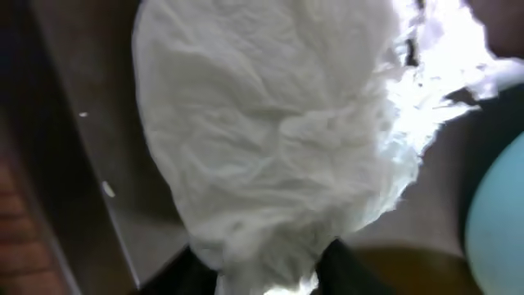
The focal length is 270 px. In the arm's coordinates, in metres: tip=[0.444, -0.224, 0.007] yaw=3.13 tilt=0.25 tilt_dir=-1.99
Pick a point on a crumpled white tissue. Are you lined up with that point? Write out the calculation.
Crumpled white tissue: pixel (270, 140)
Going straight down, the gripper lands at: (261, 242)
Error right in the image ≈ 0.003 m
Error up in the image ≈ 0.038 m
Image right, in the arm's axes = (cos(yaw), sin(yaw)) = (cos(3.13), sin(3.13)) = (-1.000, 0.012)
Image up, in the arm's axes = (-sin(yaw), cos(yaw)) = (-0.012, -1.000)
Move = error right × image right + error up × image up = 0.003 × (-1.000, 0.012) + 0.038 × (-0.012, -1.000) = (-0.003, -0.038) m
New position = tip + move = (0.444, -0.224) + (-0.003, -0.038) = (0.441, -0.262) m
Distance to move = √((-0.003)² + (-0.038)²) = 0.038 m
Lined up (within 0.02 m)? 0.038 ≥ 0.02, so no
